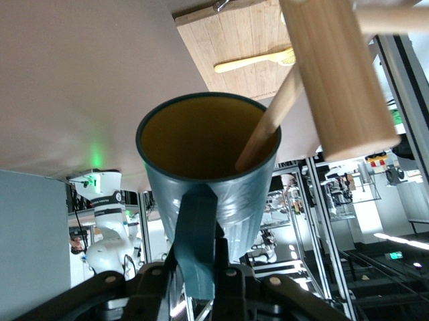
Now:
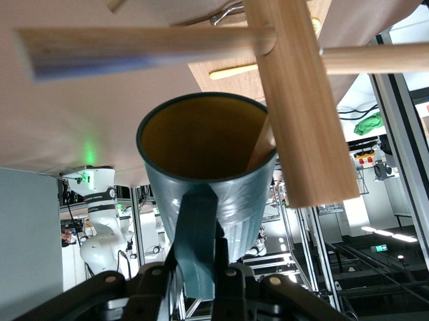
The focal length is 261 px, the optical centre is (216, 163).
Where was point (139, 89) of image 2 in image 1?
[143, 86]
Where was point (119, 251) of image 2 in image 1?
[125, 256]
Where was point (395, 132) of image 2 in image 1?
[412, 122]
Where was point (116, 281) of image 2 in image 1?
on the gripper
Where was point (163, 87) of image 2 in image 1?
[167, 83]
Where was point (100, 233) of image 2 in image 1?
[107, 237]
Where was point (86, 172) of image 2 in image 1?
[92, 176]
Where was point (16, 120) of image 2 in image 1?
[20, 120]
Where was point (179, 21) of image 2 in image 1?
[182, 9]
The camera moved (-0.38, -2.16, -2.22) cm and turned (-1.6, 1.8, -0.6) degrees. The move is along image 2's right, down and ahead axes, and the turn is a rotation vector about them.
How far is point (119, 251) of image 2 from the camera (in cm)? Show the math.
Match in image 1: (125, 256)
Lens distortion: small
Without the rotation = (125, 256) rotated by (1.6, -1.8, 0.6) degrees = (116, 248)
Parallax in x = 116 - 119 = -3 px, too small to triangulate
Estimated depth ≈ 106.7 cm
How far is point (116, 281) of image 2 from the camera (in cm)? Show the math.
Match in image 1: it moves with the camera, so can't triangulate
Estimated depth ≈ 10.8 cm
